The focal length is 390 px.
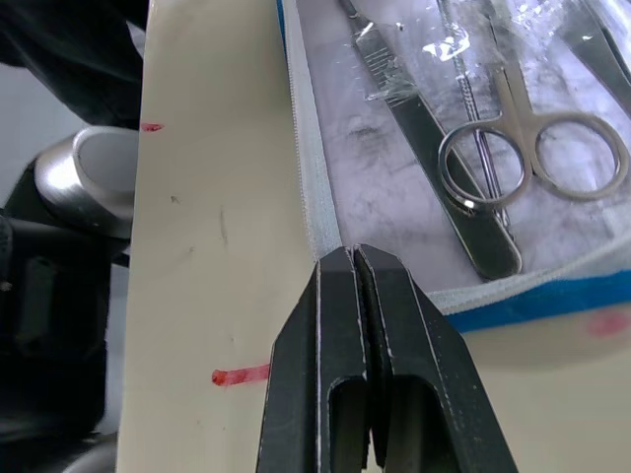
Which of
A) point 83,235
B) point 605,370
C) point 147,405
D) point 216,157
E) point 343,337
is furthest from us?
point 83,235

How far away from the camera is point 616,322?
9.0 centimetres

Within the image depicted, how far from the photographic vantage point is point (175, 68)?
0.16 m

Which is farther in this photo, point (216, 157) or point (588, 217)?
point (216, 157)

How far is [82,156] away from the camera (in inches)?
11.45

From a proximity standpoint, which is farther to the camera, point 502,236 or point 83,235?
point 83,235

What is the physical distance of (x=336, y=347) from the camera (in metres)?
0.06

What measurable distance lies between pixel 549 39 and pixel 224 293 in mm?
126

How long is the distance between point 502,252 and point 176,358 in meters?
0.10

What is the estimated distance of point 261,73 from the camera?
145 millimetres

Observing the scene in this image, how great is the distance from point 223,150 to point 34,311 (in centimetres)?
17.1

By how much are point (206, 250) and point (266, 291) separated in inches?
1.03

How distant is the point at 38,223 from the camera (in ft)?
0.94

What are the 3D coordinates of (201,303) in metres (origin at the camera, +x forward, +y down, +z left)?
(0.119, 0.022, 0.034)

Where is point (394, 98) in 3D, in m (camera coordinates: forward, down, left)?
(0.123, -0.043, -0.026)

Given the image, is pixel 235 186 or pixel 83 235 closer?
pixel 235 186

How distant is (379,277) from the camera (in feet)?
0.26

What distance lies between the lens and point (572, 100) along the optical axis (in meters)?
0.11

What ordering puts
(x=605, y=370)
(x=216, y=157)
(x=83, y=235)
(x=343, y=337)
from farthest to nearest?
(x=83, y=235), (x=216, y=157), (x=605, y=370), (x=343, y=337)

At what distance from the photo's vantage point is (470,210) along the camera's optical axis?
4.07 inches

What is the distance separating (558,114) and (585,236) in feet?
0.12

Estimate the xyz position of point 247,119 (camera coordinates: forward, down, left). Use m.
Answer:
(0.139, -0.040, 0.024)

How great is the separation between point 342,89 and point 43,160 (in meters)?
0.28
